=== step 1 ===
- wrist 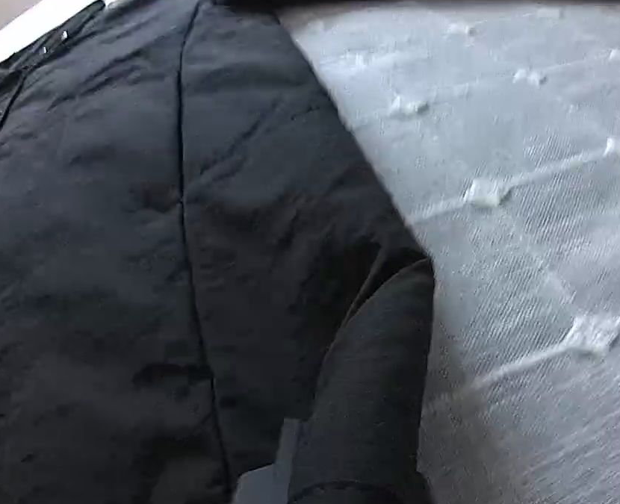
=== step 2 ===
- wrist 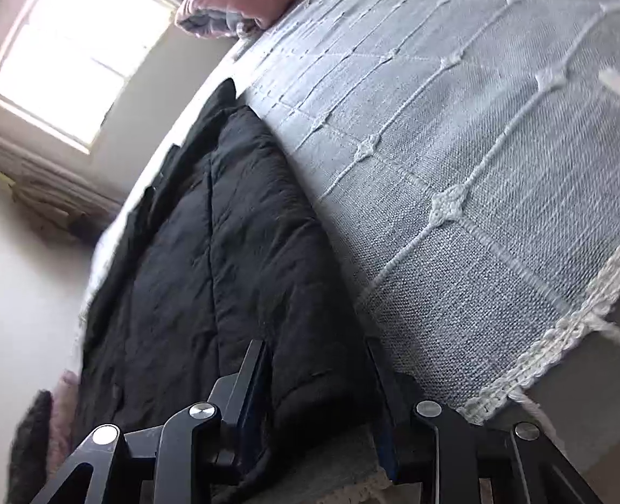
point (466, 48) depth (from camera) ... 6 inches
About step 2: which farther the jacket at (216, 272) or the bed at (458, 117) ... the jacket
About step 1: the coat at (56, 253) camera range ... 8 inches
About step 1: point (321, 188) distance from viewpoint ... 6 inches
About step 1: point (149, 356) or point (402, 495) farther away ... point (149, 356)
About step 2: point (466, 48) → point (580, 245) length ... 5 inches
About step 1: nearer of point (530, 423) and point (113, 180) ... point (530, 423)
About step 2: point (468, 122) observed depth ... 5 inches
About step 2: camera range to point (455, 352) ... 4 inches
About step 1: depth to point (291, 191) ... 7 inches
